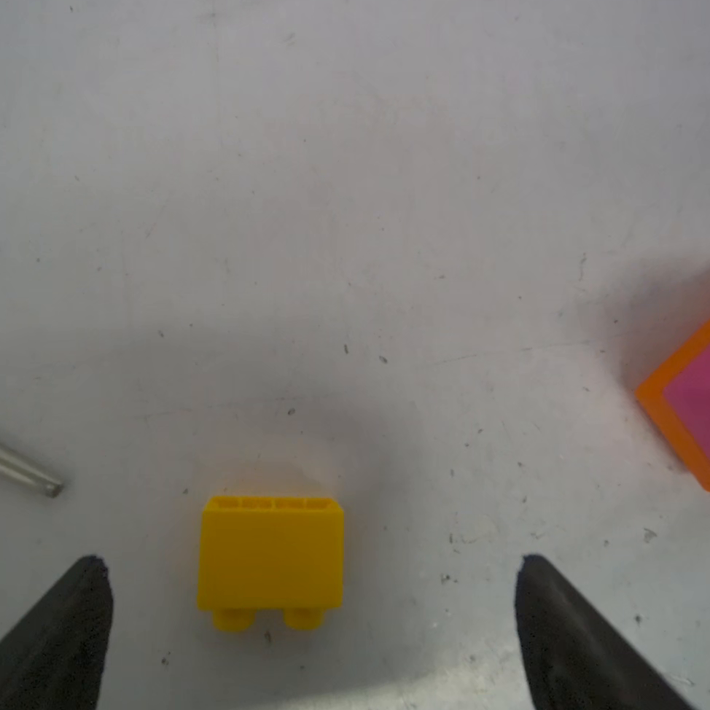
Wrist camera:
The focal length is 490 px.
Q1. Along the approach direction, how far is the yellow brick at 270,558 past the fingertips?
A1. 0.3 inches in the pointing direction.

